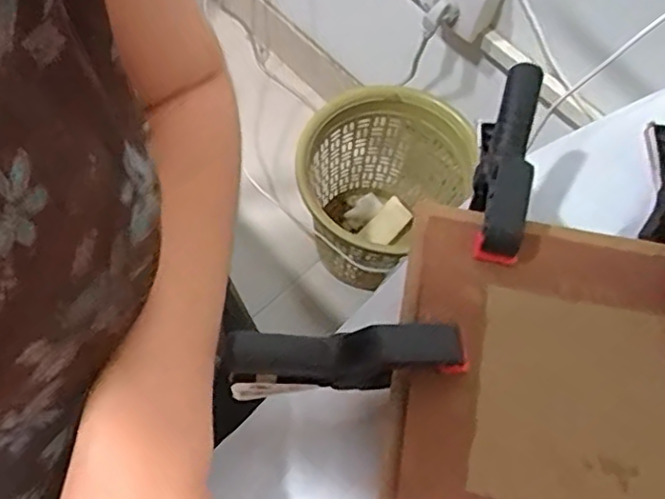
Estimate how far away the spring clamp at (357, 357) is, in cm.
30.1
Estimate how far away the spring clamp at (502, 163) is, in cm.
34.7
